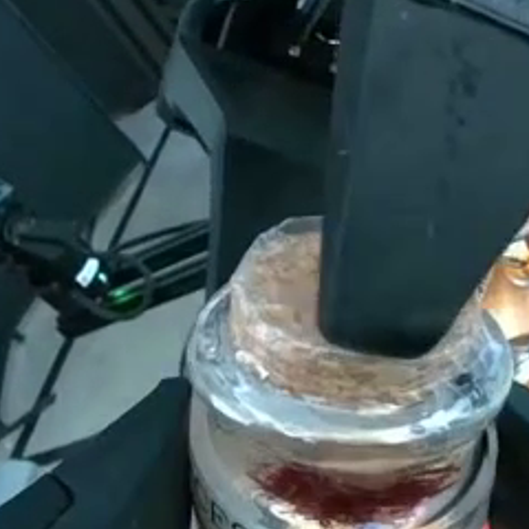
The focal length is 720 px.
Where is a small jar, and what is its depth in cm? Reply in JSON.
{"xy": [340, 435], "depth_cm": 7.3}
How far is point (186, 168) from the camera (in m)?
3.275
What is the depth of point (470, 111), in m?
0.069
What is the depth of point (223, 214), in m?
0.139
